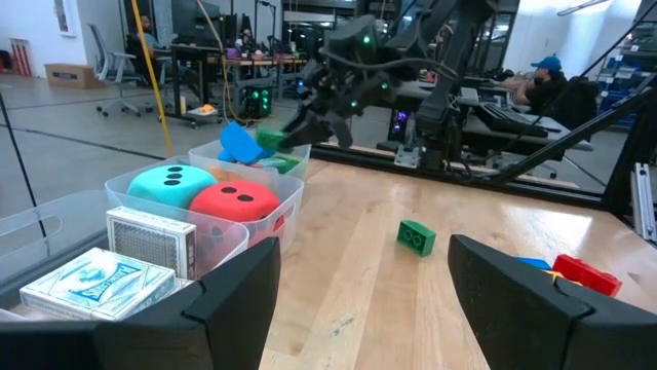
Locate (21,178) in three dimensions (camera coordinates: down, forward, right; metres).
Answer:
(-0.066, 2.144, -2.023)

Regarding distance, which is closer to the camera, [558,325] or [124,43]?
[558,325]

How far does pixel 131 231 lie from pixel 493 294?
0.347 metres

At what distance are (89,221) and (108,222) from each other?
98 millimetres

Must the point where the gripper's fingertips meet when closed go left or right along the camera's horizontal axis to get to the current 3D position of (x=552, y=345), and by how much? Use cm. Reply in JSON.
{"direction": "right", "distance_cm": 3.2}

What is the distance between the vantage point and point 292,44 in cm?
410.5

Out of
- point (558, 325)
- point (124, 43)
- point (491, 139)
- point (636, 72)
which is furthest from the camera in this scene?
point (124, 43)

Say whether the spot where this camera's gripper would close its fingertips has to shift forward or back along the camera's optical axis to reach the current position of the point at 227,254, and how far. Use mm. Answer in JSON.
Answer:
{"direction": "forward", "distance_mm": 230}

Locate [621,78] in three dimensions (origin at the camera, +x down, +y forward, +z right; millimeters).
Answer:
(-1092, 3275, 2891)

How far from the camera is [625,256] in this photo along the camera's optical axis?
0.522 metres

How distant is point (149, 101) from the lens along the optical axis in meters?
4.112

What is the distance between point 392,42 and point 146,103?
4.215 metres

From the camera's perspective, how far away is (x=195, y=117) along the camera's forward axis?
345.7cm

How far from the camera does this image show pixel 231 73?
3619 mm

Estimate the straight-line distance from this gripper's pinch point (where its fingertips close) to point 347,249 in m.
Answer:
0.357

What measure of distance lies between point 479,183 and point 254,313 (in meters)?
0.747

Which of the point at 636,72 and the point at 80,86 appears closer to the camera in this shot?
the point at 636,72

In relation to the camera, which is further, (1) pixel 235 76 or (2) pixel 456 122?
(1) pixel 235 76

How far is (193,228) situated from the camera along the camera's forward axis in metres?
0.329

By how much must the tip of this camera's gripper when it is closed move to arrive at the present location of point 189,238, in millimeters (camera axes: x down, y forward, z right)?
(30, 215, -149)

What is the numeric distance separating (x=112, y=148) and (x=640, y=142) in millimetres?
3229

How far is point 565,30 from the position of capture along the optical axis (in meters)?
4.035

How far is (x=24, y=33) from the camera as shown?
4153 millimetres

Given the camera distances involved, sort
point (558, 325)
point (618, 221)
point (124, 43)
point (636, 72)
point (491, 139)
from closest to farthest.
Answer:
1. point (558, 325)
2. point (618, 221)
3. point (491, 139)
4. point (636, 72)
5. point (124, 43)

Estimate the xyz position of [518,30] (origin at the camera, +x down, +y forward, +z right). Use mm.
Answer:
(-2012, 4191, 2390)

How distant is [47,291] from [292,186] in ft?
0.893

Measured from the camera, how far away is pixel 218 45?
11.228 feet
